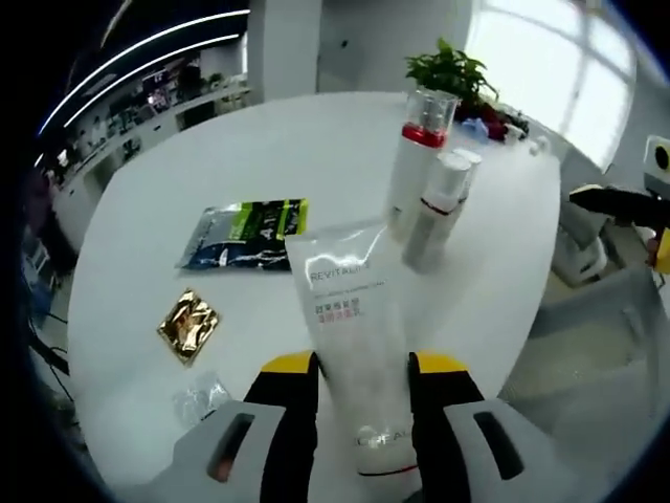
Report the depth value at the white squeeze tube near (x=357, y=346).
9.5 cm
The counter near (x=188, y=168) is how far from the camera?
36.5 cm
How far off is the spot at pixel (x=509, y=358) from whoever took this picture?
16.8 cm
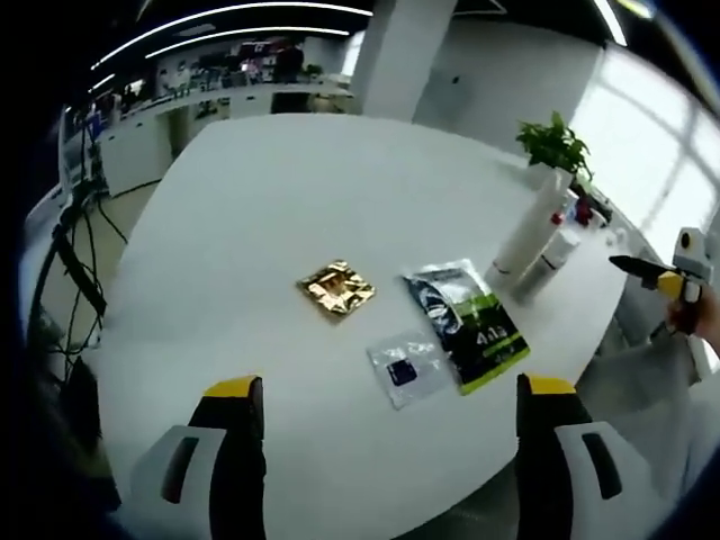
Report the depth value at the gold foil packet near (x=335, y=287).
25.0 cm
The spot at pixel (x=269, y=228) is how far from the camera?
28.5 cm
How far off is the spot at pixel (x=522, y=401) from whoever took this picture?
7.8 cm
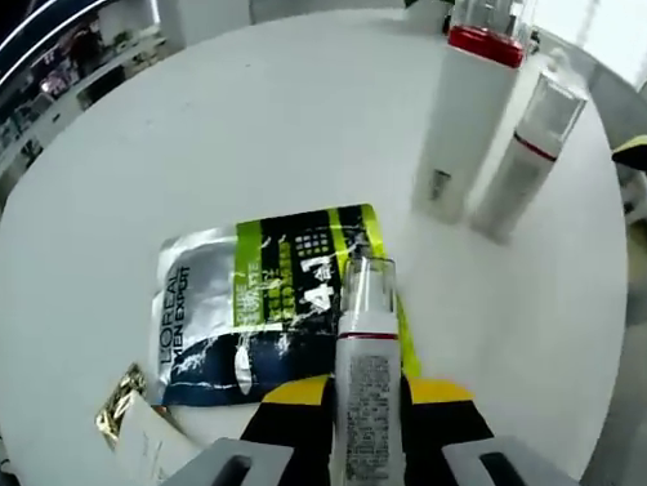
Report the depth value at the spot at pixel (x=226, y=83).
36.5 cm
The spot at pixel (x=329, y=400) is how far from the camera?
9.3 cm
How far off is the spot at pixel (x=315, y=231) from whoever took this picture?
18.0 cm
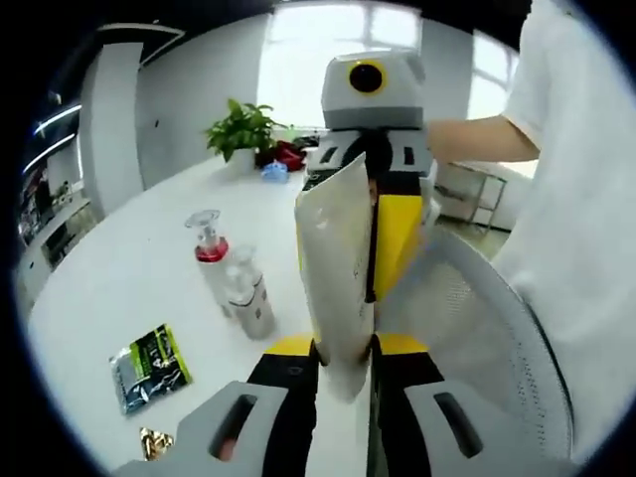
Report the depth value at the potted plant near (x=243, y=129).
78.7 cm
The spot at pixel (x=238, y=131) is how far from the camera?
77.7 cm
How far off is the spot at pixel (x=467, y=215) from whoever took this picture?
218.3 cm
